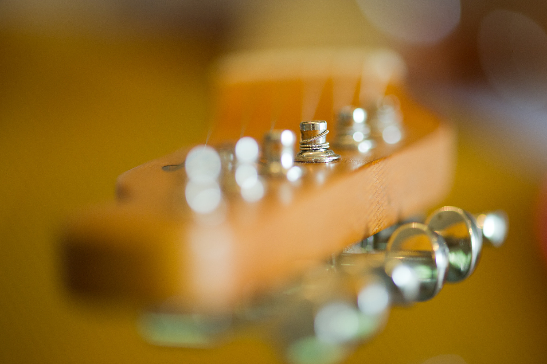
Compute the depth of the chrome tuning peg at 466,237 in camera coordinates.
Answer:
20.0 centimetres.
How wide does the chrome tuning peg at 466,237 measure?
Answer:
1.8 centimetres.
